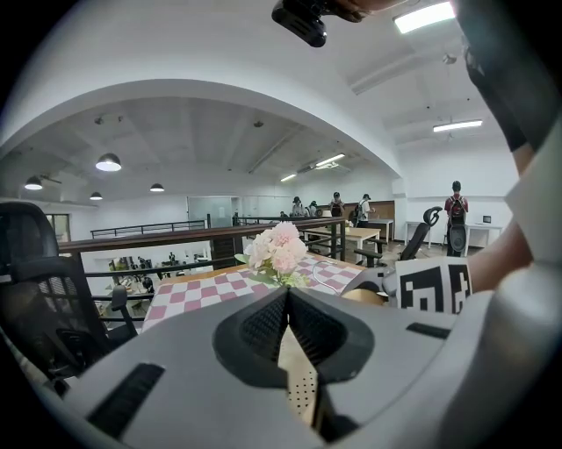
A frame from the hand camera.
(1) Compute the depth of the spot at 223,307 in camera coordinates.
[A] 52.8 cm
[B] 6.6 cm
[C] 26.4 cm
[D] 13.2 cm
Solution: B
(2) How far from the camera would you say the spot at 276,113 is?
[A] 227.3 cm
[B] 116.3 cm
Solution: B
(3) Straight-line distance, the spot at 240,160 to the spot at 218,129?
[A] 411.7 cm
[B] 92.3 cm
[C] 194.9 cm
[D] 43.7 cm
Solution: C
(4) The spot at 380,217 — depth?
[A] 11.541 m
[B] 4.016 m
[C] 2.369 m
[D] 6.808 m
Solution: B
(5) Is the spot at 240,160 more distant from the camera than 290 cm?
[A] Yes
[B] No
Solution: A
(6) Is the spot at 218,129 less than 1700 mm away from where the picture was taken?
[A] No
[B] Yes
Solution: A
